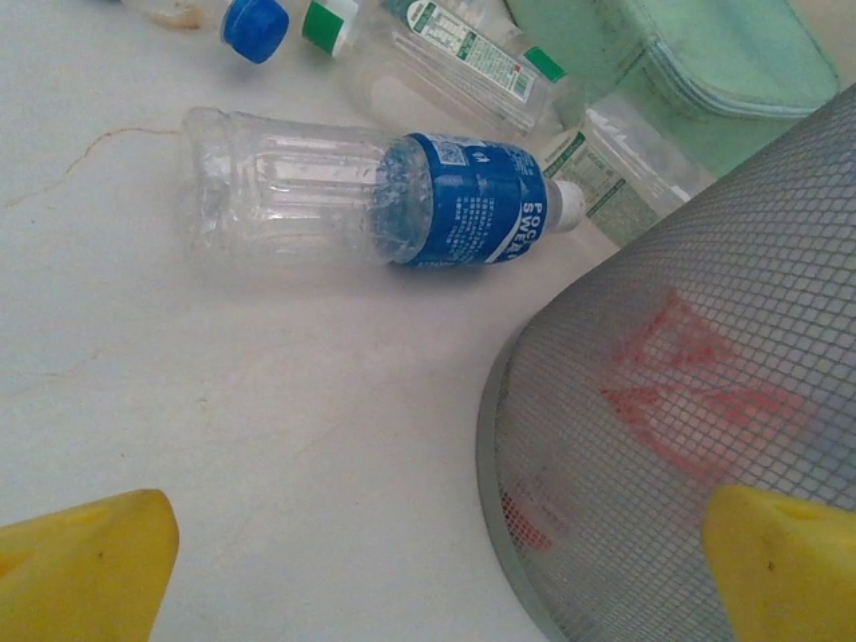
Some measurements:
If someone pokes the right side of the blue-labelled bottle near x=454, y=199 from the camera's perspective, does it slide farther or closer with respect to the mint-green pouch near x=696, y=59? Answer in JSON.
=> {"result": "farther"}
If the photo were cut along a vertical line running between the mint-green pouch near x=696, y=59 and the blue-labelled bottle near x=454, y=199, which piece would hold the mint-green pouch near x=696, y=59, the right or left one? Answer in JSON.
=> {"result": "right"}
